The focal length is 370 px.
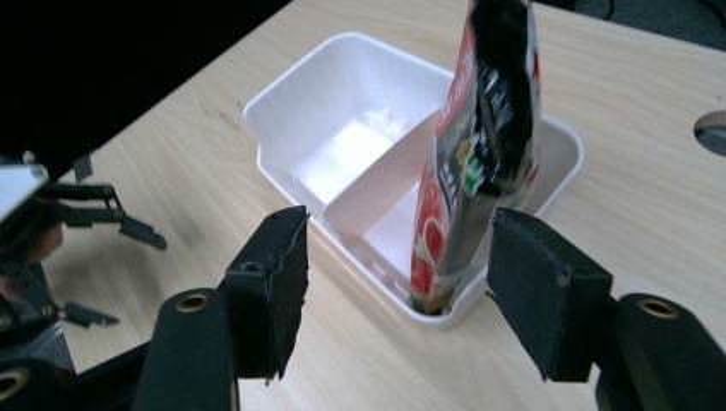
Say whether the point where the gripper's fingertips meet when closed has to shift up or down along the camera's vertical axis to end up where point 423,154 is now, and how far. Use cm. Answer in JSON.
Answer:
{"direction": "up", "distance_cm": 4.9}

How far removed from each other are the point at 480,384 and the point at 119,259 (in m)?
0.37

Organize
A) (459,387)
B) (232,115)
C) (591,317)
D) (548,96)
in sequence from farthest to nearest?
(232,115) > (548,96) > (459,387) > (591,317)

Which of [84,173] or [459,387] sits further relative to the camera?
[84,173]

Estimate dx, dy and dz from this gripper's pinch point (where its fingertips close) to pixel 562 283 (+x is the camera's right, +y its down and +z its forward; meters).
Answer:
(0.028, 0.008, -0.044)

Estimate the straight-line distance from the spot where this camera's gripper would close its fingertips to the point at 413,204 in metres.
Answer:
0.22

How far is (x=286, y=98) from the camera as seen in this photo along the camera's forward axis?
32.8 cm

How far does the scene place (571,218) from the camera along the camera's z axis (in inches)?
11.26

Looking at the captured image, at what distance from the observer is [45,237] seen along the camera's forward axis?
291mm

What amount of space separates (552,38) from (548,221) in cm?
21.7

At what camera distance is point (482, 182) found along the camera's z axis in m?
0.10

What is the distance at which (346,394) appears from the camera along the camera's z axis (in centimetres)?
26.4

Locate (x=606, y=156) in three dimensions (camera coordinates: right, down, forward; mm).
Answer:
(201, -40, 304)

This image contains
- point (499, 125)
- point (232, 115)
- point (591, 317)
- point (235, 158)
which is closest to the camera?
point (591, 317)

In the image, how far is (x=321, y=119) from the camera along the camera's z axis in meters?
0.37

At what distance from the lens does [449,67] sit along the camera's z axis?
40.5cm

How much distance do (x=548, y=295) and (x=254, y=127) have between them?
0.966 feet

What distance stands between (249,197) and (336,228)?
13.5 cm

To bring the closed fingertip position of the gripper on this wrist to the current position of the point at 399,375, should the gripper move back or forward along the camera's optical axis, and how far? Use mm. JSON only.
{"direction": "forward", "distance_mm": 149}

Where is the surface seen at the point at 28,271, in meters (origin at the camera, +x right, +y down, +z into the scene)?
(-0.247, 0.049, 0.273)

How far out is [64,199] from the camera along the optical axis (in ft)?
0.97

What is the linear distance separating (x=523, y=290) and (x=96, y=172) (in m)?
0.55

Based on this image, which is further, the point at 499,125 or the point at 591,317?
the point at 499,125

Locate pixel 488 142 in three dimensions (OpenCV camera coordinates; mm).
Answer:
(36, -18, 106)

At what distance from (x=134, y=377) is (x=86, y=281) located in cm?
41.2

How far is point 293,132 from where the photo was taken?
0.35 metres

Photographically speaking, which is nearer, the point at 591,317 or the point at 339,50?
the point at 591,317
